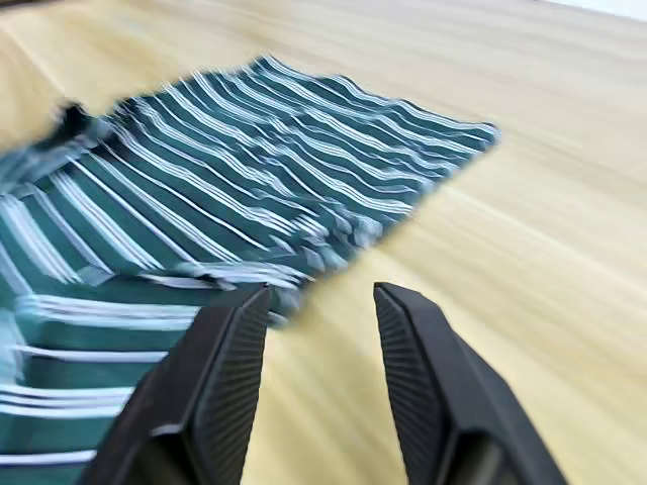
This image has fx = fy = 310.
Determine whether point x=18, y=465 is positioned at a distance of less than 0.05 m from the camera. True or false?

false

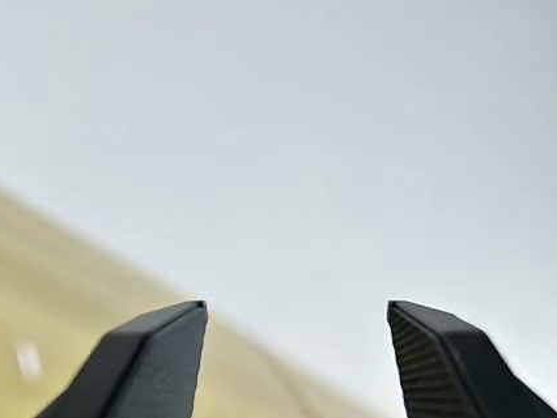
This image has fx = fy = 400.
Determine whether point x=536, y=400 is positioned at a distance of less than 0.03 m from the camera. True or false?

false

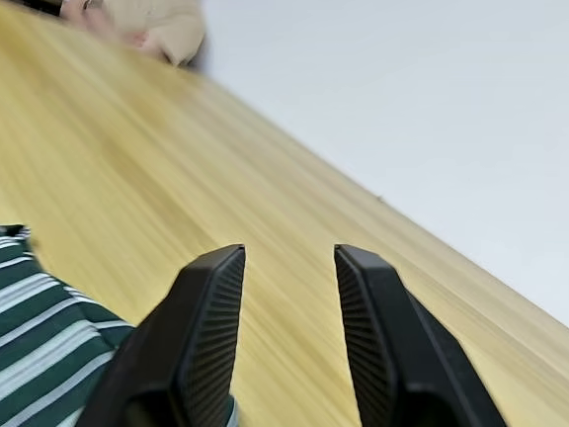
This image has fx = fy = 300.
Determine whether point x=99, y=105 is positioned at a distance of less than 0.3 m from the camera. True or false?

false

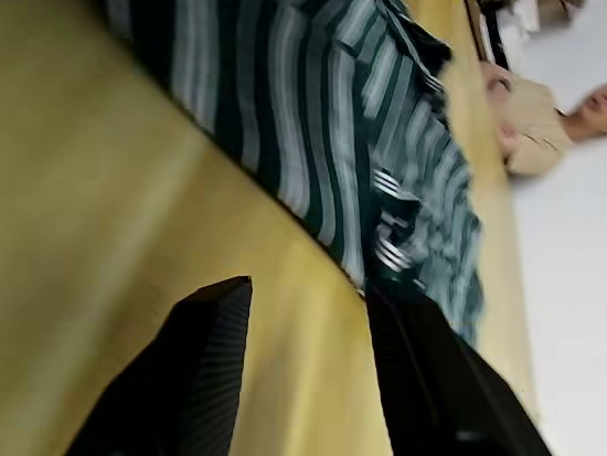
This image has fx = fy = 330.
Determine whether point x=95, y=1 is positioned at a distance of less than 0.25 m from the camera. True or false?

true

